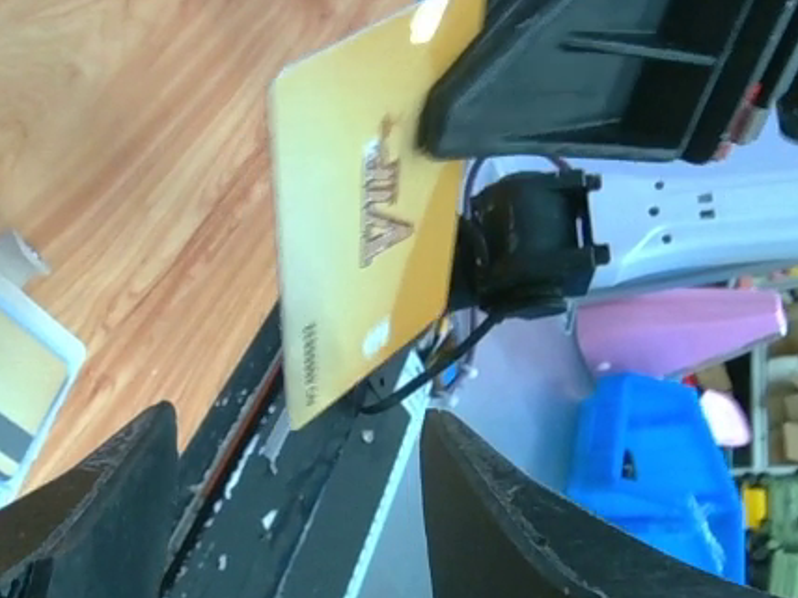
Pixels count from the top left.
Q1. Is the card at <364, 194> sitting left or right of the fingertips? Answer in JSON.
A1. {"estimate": "right"}

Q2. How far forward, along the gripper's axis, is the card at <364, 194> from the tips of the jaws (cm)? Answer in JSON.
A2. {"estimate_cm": 3.3}

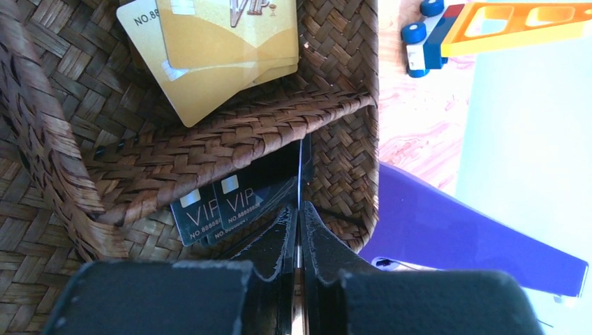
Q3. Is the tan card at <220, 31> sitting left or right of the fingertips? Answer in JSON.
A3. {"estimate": "left"}

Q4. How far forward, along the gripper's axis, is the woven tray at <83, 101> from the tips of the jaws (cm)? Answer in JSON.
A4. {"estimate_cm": 2.5}

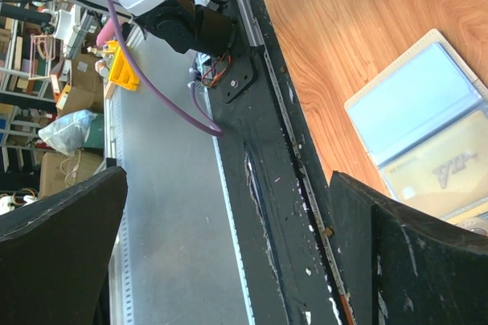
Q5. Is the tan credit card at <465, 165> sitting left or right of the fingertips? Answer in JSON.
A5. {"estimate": "right"}

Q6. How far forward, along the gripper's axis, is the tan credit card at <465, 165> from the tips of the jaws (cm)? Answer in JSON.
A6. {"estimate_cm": 6.0}

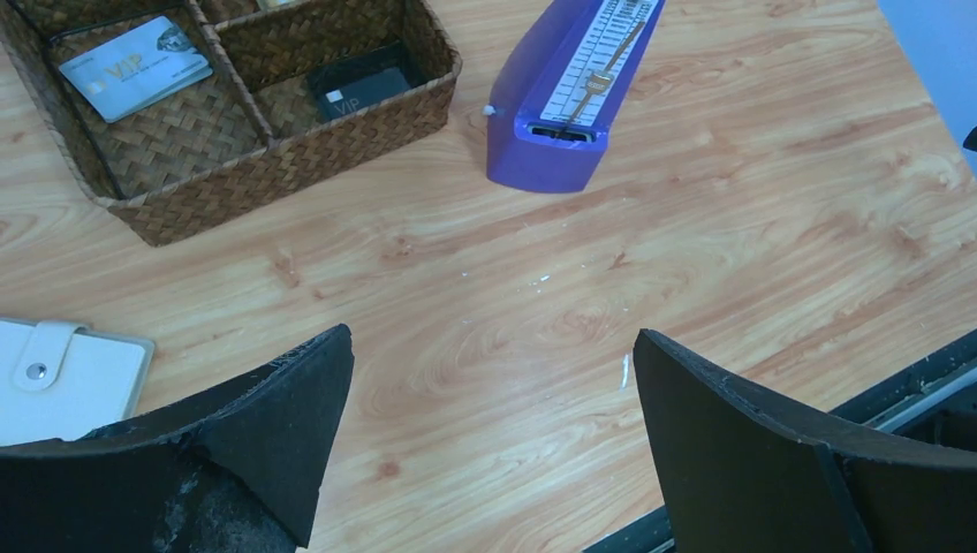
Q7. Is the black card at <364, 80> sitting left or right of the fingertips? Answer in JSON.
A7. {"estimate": "left"}

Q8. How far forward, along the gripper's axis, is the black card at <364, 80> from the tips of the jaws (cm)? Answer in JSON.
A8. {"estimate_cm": 31.1}

